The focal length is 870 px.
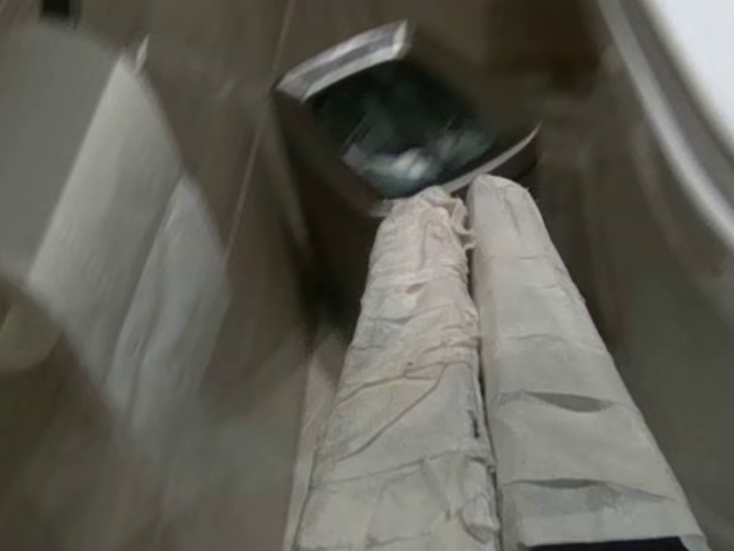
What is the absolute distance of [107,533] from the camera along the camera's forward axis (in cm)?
47.6

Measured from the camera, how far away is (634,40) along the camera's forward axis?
54.6 centimetres

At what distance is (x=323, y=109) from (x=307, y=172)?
0.291 feet

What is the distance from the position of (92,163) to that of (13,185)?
0.02m

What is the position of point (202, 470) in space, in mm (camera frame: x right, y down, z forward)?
(-117, 139, 617)

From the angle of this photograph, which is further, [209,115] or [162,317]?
[209,115]

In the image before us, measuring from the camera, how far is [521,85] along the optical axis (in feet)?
3.86

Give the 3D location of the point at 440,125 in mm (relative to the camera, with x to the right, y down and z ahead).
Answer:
(68, -140, 796)

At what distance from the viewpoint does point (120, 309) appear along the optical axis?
0.905 ft

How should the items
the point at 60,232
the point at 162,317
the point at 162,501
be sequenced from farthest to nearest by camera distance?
the point at 162,501 > the point at 162,317 > the point at 60,232

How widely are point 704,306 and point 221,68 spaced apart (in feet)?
1.28

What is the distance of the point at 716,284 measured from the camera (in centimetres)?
47.3

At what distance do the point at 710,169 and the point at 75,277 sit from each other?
13.66 inches

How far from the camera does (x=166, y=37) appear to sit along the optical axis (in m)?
0.55

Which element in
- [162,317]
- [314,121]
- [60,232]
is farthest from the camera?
[314,121]

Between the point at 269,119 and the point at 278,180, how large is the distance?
0.06 metres

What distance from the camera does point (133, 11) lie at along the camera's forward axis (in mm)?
505

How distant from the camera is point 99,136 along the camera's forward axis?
0.26m

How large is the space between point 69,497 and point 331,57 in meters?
0.47

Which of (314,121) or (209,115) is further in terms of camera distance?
(314,121)

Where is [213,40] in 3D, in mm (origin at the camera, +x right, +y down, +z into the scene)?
(-117, -178, 649)

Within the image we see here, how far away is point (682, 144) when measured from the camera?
0.49m

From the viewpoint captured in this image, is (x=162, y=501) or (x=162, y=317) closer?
(x=162, y=317)
